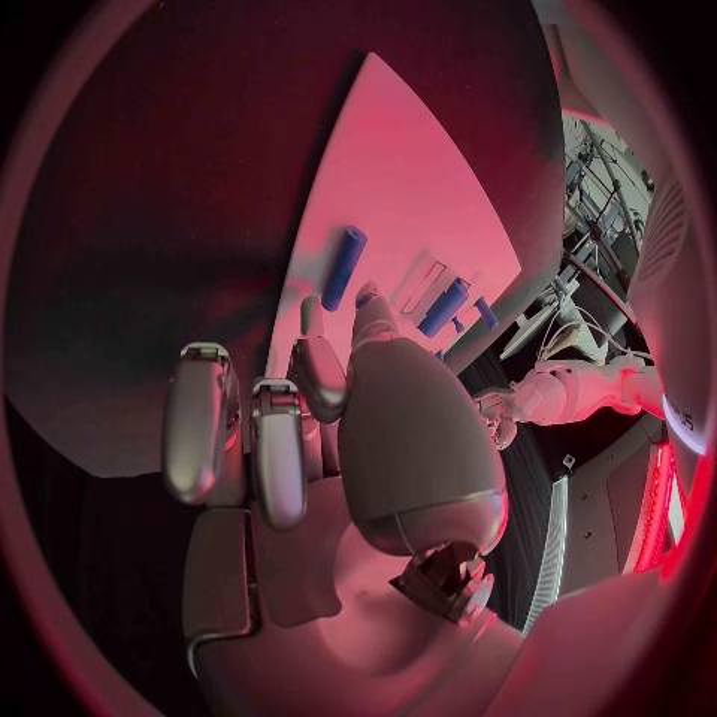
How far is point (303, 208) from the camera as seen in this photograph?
0.10 m

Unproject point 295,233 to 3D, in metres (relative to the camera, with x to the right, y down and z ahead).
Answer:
(-0.035, -0.058, 0.108)

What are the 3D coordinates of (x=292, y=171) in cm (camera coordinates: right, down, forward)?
(-3.1, -7.4, 8.2)

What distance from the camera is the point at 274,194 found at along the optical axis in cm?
8.7

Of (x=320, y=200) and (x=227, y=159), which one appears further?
(x=320, y=200)

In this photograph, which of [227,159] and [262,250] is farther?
[262,250]

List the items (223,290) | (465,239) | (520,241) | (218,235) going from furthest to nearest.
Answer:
(520,241)
(465,239)
(223,290)
(218,235)

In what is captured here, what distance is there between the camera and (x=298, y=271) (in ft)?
0.41

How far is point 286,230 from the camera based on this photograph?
104 mm

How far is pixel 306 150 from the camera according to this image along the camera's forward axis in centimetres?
7.8

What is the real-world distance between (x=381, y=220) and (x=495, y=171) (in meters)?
0.12

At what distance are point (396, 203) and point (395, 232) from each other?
0.063 feet

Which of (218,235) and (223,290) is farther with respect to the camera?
(223,290)

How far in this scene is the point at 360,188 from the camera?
0.10m

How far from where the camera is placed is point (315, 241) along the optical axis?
114 millimetres

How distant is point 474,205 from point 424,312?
0.10 meters

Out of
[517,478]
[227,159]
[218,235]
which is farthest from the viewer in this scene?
[517,478]

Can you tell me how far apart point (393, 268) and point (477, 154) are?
10.2 centimetres

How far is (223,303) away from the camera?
0.382 feet

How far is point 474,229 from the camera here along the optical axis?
0.527 ft

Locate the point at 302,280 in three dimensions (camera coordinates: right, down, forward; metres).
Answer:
(-0.034, -0.041, 0.130)

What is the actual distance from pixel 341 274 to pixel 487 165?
0.467 feet

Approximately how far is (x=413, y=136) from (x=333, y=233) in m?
0.07
